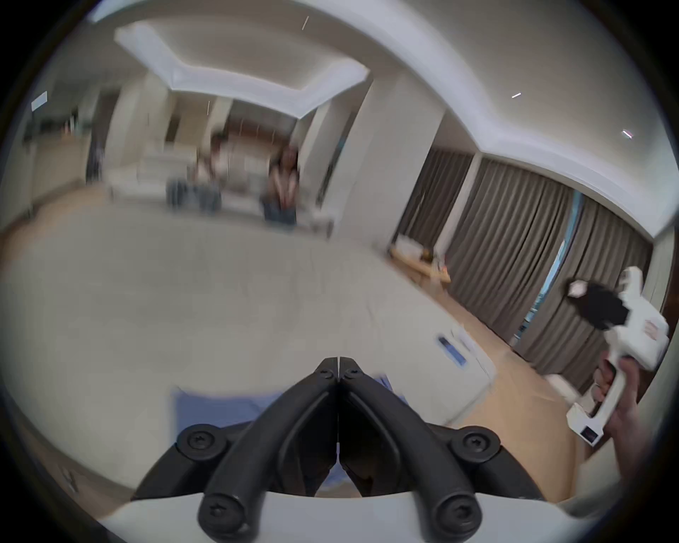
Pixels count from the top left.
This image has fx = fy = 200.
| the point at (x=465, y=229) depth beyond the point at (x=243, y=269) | 2.225 meters |
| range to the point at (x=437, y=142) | 2.900 meters |
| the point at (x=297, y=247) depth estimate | 1.022 meters |
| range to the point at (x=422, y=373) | 0.492 meters |
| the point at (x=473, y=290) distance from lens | 2.686 meters |
